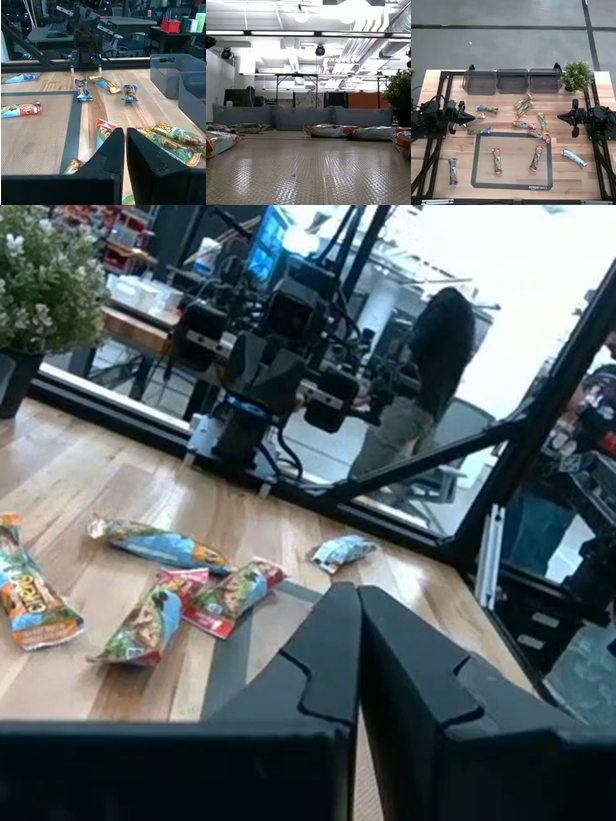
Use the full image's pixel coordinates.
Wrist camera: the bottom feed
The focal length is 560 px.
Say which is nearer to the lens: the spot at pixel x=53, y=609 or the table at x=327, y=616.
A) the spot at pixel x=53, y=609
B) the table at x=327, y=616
B) the table at x=327, y=616
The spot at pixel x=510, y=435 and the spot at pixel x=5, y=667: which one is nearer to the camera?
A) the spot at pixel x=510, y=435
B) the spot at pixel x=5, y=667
B) the spot at pixel x=5, y=667
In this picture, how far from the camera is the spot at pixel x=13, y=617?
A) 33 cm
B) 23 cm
A) 33 cm
